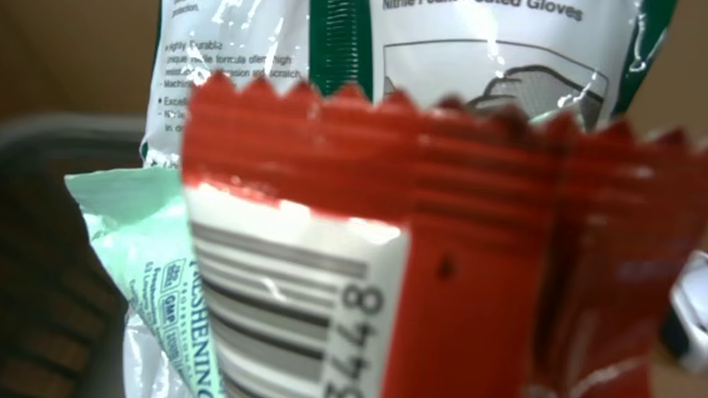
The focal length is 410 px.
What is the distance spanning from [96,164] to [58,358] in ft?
0.71

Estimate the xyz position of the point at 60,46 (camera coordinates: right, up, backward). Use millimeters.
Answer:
(-364, 189, -517)

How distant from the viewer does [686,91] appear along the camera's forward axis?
0.44 meters

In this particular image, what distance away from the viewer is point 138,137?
376 mm

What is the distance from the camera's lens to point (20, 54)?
531 mm

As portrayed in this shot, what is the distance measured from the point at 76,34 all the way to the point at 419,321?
60.7 centimetres

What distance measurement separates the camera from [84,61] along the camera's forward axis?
53.3 centimetres

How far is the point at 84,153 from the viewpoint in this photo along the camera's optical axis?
0.39 meters

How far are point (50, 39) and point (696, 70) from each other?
2.444 ft

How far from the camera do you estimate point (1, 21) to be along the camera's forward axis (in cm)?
49.8

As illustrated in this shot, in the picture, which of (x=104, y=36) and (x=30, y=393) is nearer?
(x=30, y=393)

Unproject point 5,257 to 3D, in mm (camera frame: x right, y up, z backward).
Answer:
(-317, -53, -376)

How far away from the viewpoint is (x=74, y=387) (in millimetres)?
455

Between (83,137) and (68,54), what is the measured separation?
0.741ft

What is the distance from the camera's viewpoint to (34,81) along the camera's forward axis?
1.847ft

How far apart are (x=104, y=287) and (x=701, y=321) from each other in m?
0.72

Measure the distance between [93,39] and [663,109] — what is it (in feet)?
2.25

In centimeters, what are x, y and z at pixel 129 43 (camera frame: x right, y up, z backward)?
(-27.3, 18.9, -50.4)

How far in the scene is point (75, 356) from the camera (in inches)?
17.95

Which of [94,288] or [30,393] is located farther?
[94,288]
